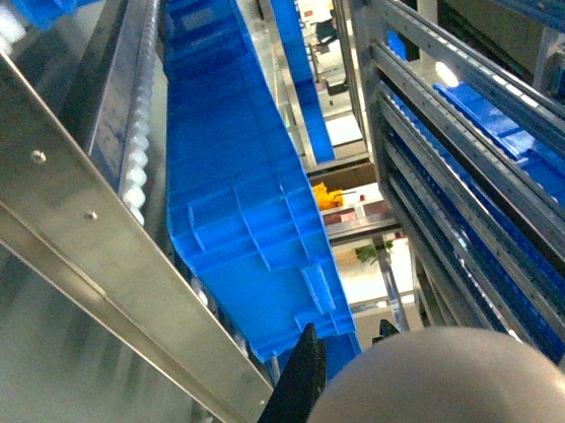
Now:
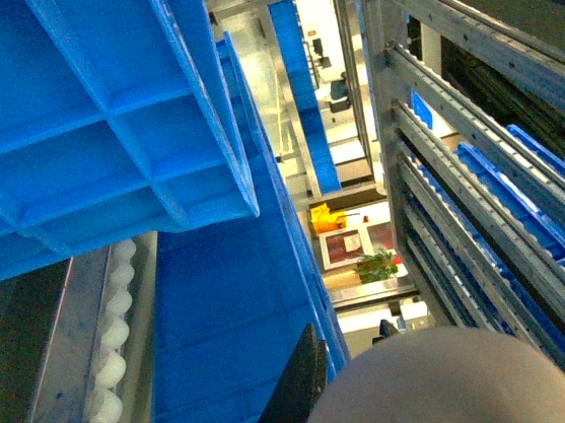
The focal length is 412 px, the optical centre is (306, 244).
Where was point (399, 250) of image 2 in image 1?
[382, 189]
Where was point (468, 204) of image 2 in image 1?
[430, 115]
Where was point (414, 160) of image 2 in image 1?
[392, 96]
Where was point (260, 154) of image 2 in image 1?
[249, 52]
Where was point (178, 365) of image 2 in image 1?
[188, 167]
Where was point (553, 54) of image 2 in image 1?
out of view
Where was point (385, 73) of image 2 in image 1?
[363, 11]
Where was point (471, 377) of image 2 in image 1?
on the gripper
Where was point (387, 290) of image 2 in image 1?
[371, 224]
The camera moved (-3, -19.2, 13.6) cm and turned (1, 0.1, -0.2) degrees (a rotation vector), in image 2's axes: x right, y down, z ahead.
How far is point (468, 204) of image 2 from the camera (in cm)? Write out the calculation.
In image 1: (430, 115)
Lens distortion: small
Without the rotation = (430, 115) rotated by (-1, -0.1, 0.2) degrees = (429, 123)
Parallax in y = 123 - 204 = -81 px
Pixels from centre = 123 - 244 = -121 px
Depth = (focal length × move down - pixels from centre × move ahead) / parallax = (412 × (-19.2) - (-121) × 13.6) / (-81) = (-7910.4 - (-1645.6)) / (-81) = -6264.8 / (-81) = 77.3 cm
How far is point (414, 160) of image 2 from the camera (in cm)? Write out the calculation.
In image 1: (392, 96)
Lens distortion: small
Without the rotation = (392, 96) rotated by (-1, -0.1, 0.2) degrees = (391, 104)
Parallax in y = 104 - 160 = -56 px
Pixels from centre = 104 - 244 = -140 px
Depth = (focal length × move down - pixels from centre × move ahead) / parallax = (412 × (-19.2) - (-140) × 13.6) / (-56) = (-7910.4 - (-1904)) / (-56) = -6006.4 / (-56) = 107.3 cm
